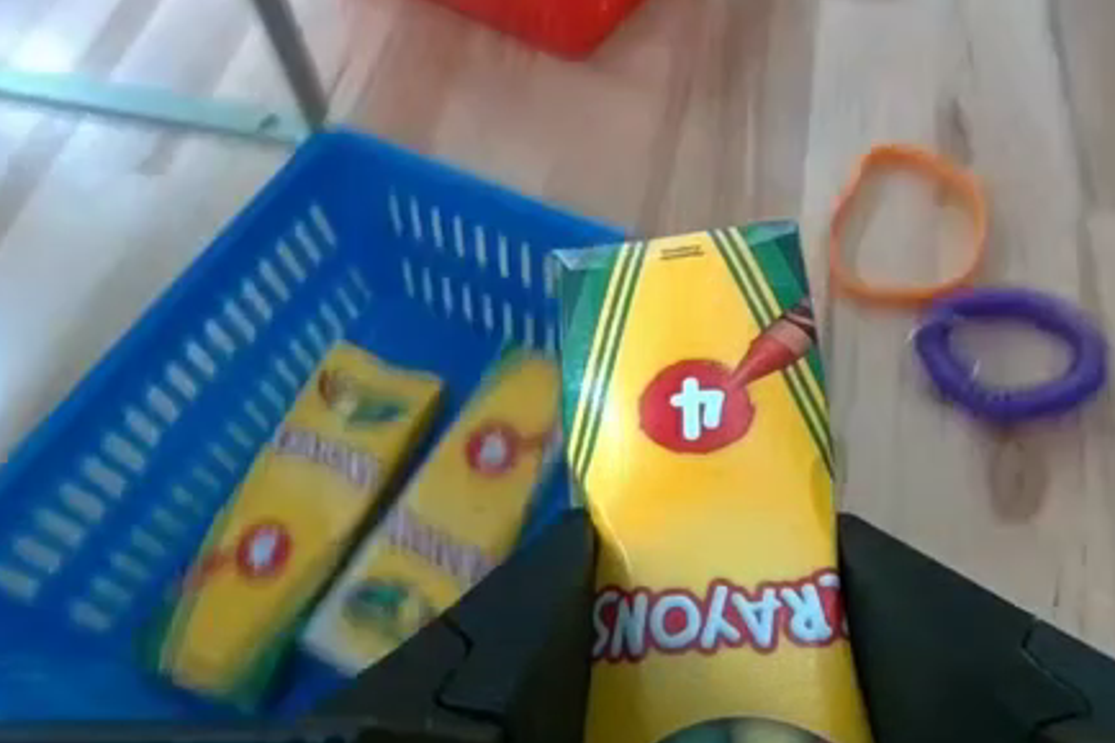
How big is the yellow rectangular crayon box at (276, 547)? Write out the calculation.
Real size ~ 9.3 cm
Endpoints: (190, 688), (388, 366)
Size in pixels = sqrt((388 - 190)**2 + (688 - 366)**2) = 378 px
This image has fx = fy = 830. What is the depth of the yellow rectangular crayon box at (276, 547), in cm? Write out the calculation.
Distance = focal length * real size / size in pixels = 830 * 9.3 / 378 = 20.4 cm
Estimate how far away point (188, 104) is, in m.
0.31
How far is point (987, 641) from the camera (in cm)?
7.1
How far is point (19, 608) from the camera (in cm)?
17.9
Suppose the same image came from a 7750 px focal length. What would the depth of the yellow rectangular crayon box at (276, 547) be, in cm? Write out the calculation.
Distance = focal length * real size / size in pixels = 7750 * 9.3 / 378 = 190.7 cm
